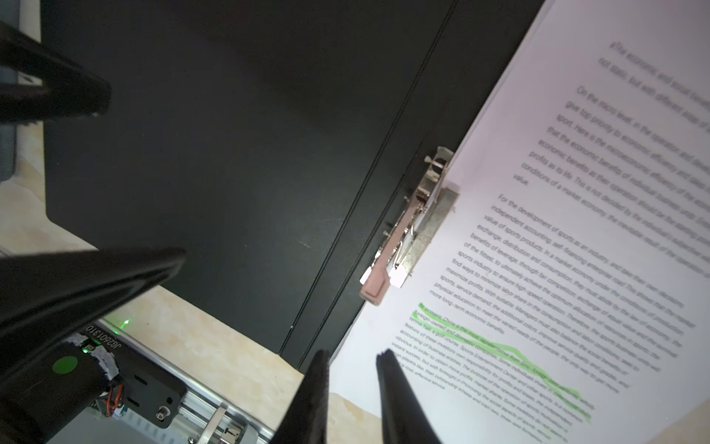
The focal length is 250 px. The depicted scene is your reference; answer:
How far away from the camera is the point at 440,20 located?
126 mm

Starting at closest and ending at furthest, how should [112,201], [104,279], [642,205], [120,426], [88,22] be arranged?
[104,279], [642,205], [88,22], [112,201], [120,426]

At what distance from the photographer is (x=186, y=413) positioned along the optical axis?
10.77 inches

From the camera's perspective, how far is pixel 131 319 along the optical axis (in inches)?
9.53

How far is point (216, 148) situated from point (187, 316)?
152 mm

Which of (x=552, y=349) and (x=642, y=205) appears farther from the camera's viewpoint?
(x=552, y=349)

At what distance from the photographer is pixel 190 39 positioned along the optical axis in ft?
0.493

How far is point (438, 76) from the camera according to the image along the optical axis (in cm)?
13.4

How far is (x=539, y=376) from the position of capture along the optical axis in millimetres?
177

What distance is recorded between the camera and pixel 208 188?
0.180 metres

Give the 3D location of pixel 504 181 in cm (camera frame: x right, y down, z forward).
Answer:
(8.7, -2.2, 14.2)

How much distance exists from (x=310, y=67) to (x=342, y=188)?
6.8 centimetres

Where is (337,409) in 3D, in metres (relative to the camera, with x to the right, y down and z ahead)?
(-0.014, 0.162, 0.230)

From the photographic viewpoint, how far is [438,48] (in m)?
0.130

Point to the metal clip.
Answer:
(407, 230)

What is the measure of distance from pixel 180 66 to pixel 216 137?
4.4 cm

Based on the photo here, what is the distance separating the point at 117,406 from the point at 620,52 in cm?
46.4

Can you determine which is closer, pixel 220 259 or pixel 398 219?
pixel 398 219
